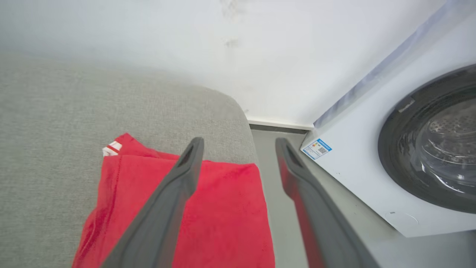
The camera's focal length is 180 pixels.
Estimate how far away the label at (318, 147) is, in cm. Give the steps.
True size ≈ 8.3 cm
Opposite edges: (308, 155), (325, 143)
Size in pixels = √((325 − 308)² + (155 − 143)²) = 21 px
Depth = focal length × true size / size in pixels = 180 × 8.3 / 21 = 71.1 cm
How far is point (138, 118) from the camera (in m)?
0.29
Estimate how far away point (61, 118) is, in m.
0.25
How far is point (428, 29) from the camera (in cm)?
42.2
